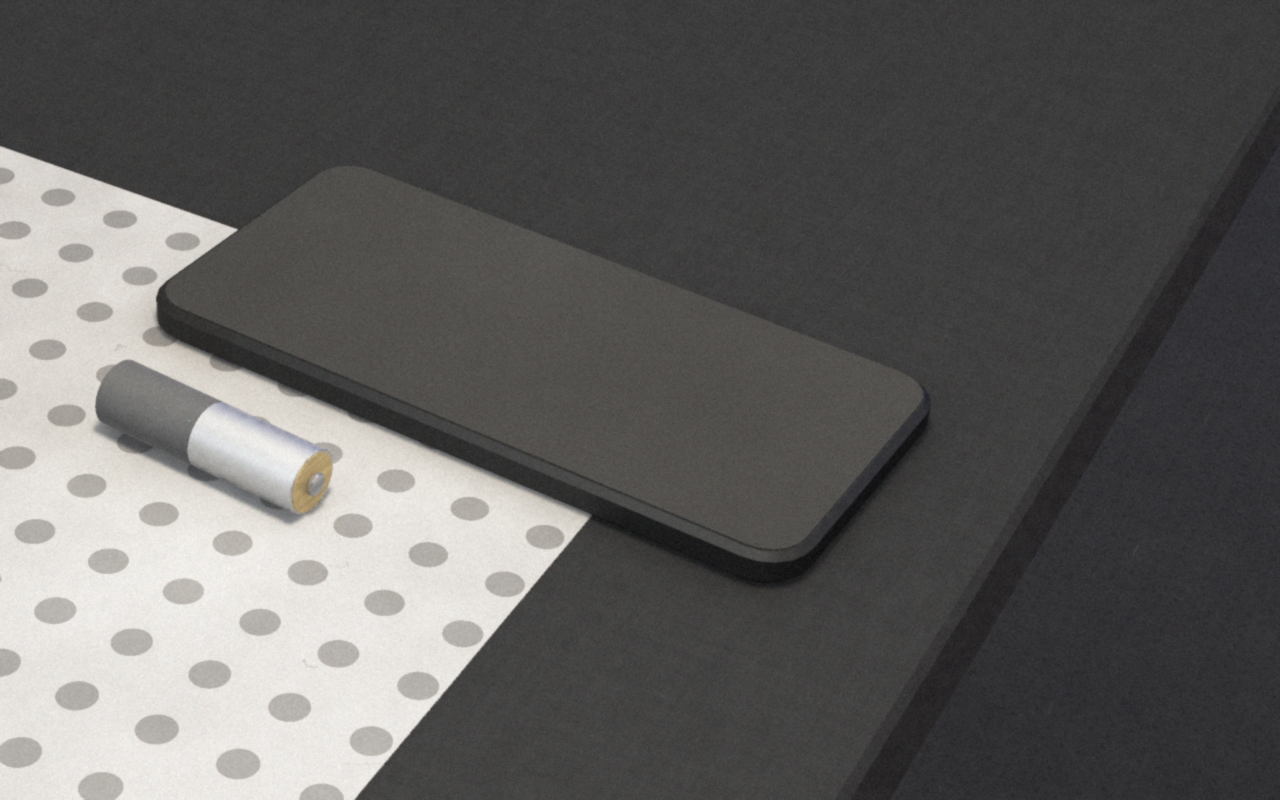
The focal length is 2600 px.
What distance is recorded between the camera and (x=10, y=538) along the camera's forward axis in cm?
50.5

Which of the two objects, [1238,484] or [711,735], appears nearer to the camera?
[711,735]

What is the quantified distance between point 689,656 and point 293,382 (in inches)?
4.41

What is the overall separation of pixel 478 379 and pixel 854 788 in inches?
5.06

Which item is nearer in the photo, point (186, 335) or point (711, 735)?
point (711, 735)

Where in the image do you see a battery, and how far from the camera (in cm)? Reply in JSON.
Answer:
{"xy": [214, 436], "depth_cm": 51.7}

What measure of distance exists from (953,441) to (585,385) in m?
0.081

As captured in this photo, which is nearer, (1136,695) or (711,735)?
(711,735)

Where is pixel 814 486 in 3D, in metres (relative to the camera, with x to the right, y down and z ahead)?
(0.035, 0.018, 0.528)

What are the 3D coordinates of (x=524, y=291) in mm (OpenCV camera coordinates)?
(-26, -24, 576)

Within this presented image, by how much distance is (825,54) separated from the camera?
27.48 inches

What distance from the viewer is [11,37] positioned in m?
0.665

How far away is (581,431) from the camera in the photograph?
0.536m

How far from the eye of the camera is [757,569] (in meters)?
0.511

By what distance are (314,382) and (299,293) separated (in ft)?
0.096

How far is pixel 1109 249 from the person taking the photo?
63.0 cm

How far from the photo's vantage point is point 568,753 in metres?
0.471

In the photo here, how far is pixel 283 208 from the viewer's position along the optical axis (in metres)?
0.595
